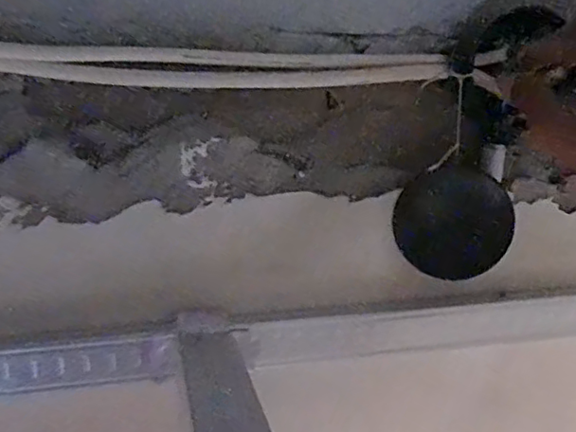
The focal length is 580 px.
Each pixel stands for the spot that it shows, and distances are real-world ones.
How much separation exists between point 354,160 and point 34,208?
0.213 m

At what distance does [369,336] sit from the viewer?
427mm

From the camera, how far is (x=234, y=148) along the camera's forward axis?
387mm

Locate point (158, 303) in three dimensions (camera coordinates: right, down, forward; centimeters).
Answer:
(-8.4, 5.7, 37.8)

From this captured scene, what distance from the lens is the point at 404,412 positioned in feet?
1.508

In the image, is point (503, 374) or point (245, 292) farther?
point (503, 374)

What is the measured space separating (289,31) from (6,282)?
0.246 m

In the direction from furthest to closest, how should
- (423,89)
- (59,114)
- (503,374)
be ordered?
1. (503,374)
2. (423,89)
3. (59,114)

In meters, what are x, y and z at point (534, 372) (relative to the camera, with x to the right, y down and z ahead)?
(0.202, 0.128, 0.474)

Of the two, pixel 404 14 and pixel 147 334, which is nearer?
pixel 147 334

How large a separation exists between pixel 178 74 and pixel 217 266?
129mm

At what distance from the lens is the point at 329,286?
1.355ft

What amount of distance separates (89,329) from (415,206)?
237mm

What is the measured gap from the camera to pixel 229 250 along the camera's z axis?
1.286 ft

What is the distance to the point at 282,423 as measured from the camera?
41.4cm

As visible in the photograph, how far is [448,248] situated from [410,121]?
0.096 meters

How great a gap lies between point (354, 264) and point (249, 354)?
0.098 m

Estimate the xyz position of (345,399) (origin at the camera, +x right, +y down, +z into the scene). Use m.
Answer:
(0.043, 0.137, 0.432)

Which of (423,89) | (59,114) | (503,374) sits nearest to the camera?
(59,114)

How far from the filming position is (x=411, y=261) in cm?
42.4

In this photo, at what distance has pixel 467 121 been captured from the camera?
0.405 m

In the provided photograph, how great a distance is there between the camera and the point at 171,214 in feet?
1.250

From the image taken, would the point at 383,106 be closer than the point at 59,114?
No
